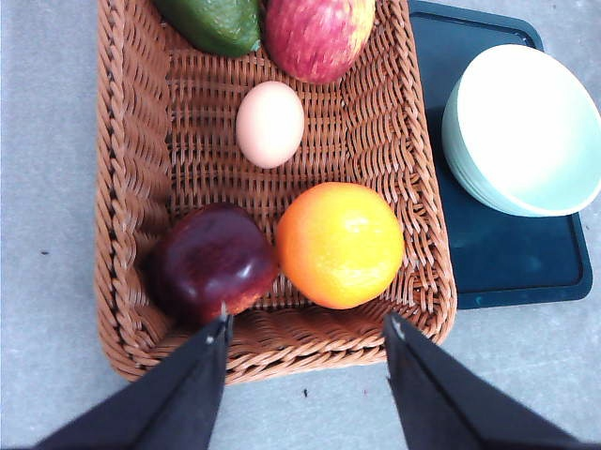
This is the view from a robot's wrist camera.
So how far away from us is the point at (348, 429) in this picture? Close to 28.7cm.
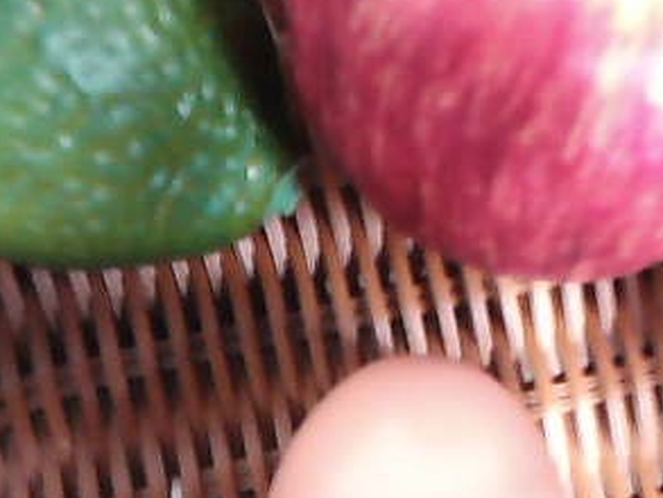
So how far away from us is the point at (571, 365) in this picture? Close to 16.5cm.
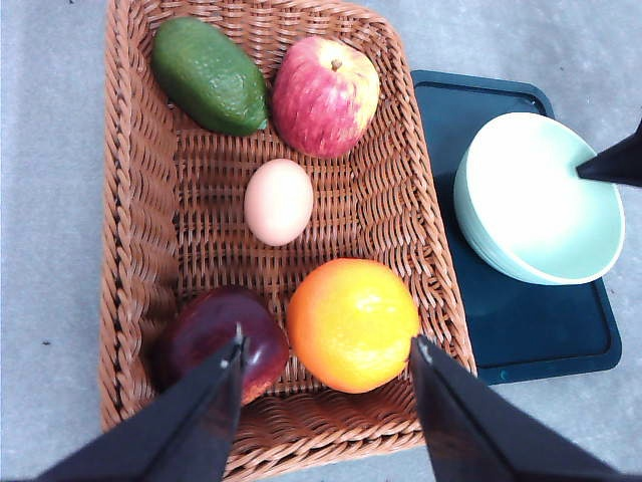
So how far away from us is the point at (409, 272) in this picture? Close to 30.0cm.
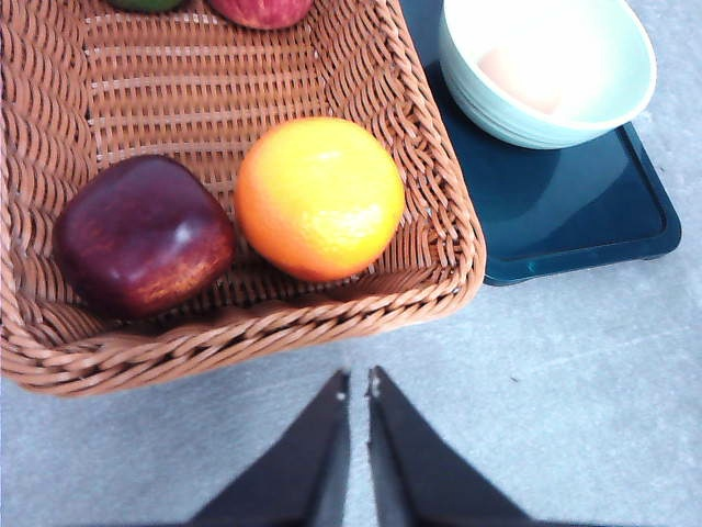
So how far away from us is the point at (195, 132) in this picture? Close to 27.0cm.
